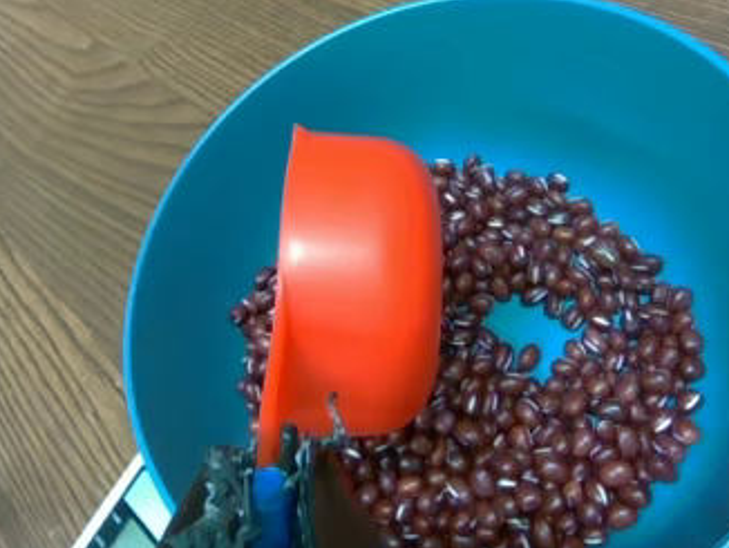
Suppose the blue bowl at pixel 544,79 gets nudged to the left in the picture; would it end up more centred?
yes

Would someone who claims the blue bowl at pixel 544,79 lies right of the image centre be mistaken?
no

